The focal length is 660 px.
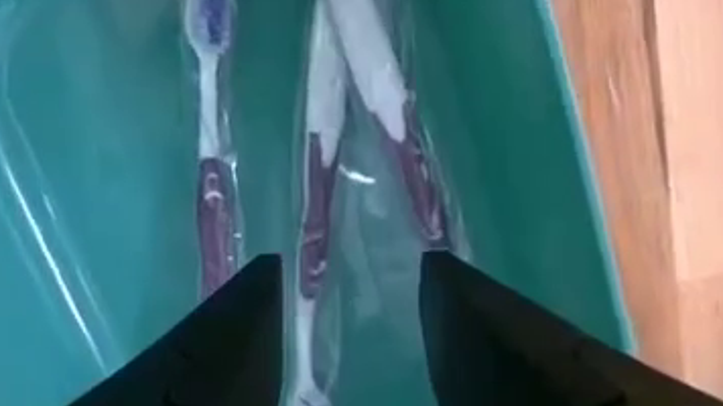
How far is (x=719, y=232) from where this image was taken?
24.5 cm

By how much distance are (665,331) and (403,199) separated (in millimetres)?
114

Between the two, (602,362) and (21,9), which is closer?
(602,362)

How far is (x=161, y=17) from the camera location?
0.198m

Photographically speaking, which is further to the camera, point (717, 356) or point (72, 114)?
point (717, 356)

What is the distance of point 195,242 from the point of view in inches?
8.77

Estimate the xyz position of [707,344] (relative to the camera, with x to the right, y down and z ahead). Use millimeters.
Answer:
(127, 52, 259)

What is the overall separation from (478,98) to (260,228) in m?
0.083

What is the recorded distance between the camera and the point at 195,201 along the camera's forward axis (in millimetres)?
218

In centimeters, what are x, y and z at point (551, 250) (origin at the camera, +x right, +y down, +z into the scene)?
(5.2, 1.3, 19.0)

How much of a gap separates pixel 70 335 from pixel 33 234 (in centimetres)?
3.9

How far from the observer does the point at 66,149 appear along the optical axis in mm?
208

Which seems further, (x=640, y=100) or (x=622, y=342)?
(x=640, y=100)

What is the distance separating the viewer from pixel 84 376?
23.0cm

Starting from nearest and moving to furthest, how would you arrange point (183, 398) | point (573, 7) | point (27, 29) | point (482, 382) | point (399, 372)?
point (183, 398), point (482, 382), point (27, 29), point (573, 7), point (399, 372)

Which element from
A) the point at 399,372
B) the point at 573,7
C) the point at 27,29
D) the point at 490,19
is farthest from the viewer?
the point at 399,372

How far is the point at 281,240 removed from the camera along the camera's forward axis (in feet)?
0.735

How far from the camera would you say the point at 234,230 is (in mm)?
221

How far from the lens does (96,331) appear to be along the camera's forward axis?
0.229 metres

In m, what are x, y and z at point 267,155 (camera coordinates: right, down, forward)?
(-0.031, -0.016, 0.214)

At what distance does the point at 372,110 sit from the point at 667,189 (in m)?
0.110

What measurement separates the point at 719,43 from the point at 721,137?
0.104ft

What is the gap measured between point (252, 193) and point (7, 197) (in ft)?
0.265
